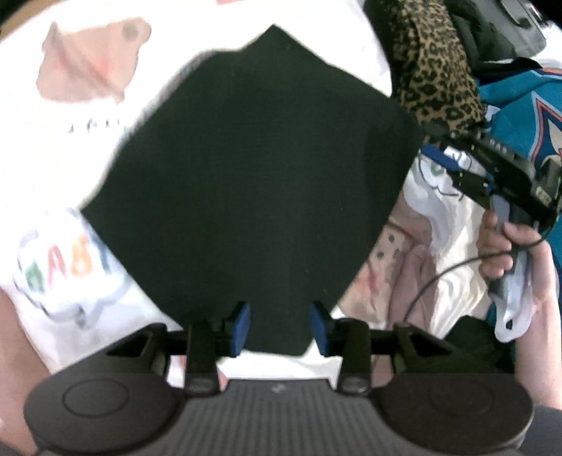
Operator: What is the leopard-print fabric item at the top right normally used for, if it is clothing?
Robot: Being worn
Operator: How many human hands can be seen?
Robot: One hand
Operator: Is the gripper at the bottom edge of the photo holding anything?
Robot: No, its fingers are open with nothing gripped between them, though they are over the dark fabric.
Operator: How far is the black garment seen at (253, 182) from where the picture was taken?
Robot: 0.24 meters
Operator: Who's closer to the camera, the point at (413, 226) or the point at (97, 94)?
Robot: the point at (97, 94)
